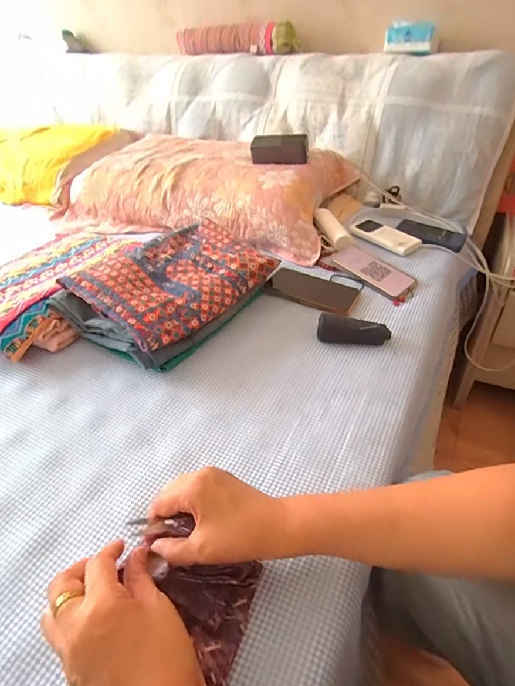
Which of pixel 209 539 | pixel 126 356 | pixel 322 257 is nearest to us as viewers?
pixel 209 539

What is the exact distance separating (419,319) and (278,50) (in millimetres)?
929

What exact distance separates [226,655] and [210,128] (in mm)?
1242

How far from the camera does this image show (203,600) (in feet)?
1.111

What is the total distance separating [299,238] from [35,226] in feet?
2.333

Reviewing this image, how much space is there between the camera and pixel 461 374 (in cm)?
104.6

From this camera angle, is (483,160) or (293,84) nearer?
(483,160)

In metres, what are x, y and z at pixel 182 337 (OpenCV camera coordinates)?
(-0.108, -0.008, 0.572)

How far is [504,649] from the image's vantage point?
1.167ft

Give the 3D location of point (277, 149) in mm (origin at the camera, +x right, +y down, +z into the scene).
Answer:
(47, -447, 918)

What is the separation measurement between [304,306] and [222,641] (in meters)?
0.502

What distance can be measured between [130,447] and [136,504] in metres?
0.074

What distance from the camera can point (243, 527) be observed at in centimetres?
31.9

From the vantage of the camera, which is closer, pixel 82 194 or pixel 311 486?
pixel 311 486

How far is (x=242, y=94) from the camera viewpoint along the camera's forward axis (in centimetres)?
111.9

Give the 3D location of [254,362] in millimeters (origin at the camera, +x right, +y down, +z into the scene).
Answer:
(-5, 30, 604)

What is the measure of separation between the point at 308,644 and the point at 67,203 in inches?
42.90

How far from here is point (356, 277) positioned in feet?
2.465

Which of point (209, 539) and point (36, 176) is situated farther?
point (36, 176)

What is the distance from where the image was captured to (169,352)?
1.870 ft

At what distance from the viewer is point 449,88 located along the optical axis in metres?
0.940

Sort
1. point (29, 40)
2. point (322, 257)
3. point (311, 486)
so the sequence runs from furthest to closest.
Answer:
point (29, 40) → point (322, 257) → point (311, 486)

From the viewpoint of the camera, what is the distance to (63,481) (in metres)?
0.451
